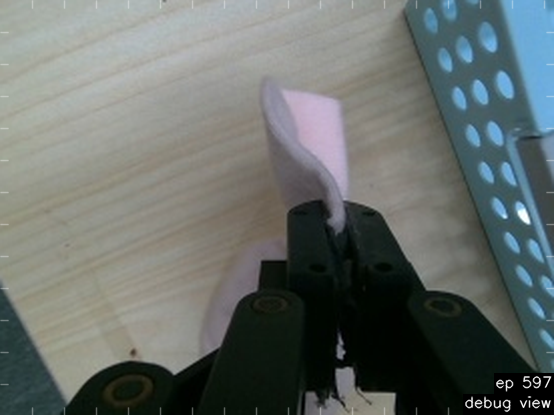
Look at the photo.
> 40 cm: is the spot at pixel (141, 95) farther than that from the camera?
no
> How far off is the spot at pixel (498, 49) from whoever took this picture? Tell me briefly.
10.7 cm from the camera.
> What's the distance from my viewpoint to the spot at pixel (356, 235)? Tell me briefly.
9.5 cm, roughly.
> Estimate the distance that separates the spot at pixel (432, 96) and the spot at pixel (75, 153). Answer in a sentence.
It's about 14.9 cm.
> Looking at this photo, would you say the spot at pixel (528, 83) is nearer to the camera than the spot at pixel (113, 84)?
yes
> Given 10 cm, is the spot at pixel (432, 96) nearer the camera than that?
no
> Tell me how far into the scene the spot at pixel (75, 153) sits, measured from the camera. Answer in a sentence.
That's 17.5 cm.
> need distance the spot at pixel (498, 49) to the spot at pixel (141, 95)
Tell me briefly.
roughly 12.9 cm
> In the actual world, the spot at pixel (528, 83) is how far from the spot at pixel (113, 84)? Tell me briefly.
Roughly 14.5 cm in a straight line.
